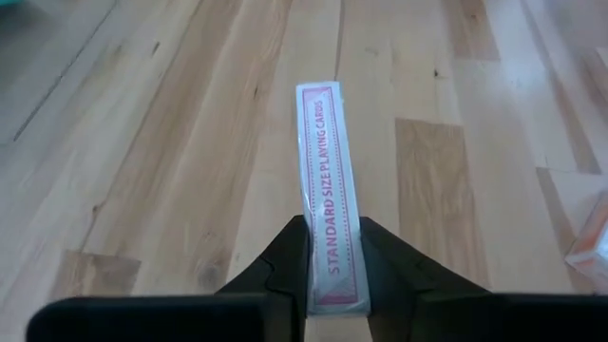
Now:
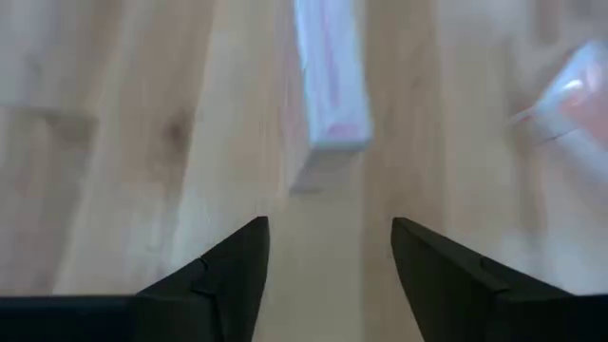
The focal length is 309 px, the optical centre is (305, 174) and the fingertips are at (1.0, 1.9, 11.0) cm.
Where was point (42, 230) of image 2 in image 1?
out of view
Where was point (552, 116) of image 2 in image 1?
[607, 267]
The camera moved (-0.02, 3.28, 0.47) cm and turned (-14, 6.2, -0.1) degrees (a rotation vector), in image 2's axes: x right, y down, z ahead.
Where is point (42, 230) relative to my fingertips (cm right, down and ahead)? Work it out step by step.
Same point in image 1: out of view, so can't triangulate
Depth by eye ≈ 12.9 cm
Right of the camera ≈ -11.2 cm
Down from the camera ≈ 2.4 cm
From the fingertips = (right, down, depth) - fingertips = (-11.2, 2.4, 12.9) - (1.0, 1.9, 11.0) = (-12.2, 0.5, 1.9) cm
Is that point where the fingertips would close? no
